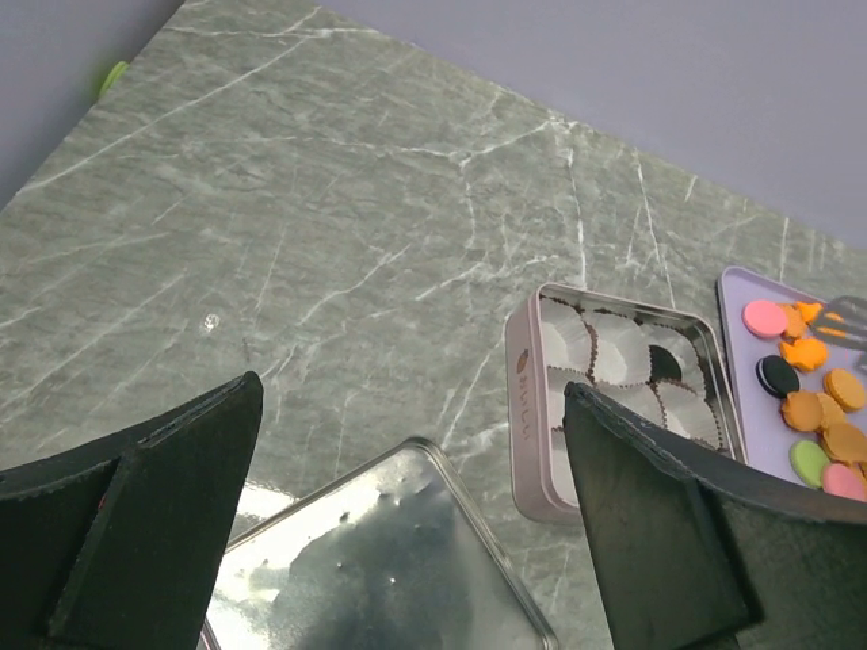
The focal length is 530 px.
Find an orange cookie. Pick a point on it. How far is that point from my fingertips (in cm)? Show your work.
Where the fingertips would meet: at (410, 391), depth ≈ 14.9 cm
Orange cookie: at (802, 406), depth ≈ 52.2 cm
Ahead = object depth - fingertip depth = 52.2 - 14.9 = 37.3 cm
Right of the fingertips ≈ 37.6 cm
Down from the fingertips ≈ 6.0 cm
Straight-line distance = sqrt(ahead^2 + right^2 + down^2) = sqrt(37.3^2 + 37.6^2 + 6.0^2) = 53.3 cm
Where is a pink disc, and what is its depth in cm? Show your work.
Position in the image: (766, 318)
Opposite edges: (749, 303), (779, 333)
Size in the image = sqrt((779 - 749)^2 + (333 - 303)^2) = 42 px
Real size ≈ 4.4 cm
Depth = focal length * real size / size in the image = 530 * 4.4 / 42 = 55.5 cm
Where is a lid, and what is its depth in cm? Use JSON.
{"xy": [384, 561], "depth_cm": 35.2}
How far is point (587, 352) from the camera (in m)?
0.457
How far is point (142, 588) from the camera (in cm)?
9.1
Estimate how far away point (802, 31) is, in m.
0.537
